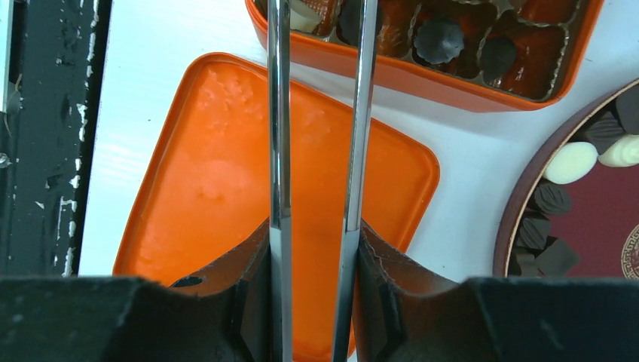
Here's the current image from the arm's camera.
### How wide is the chocolate at <551, 201> where the fingers would close on it? [cm] Roughly is fine. Say it as you would aloud.
Two centimetres

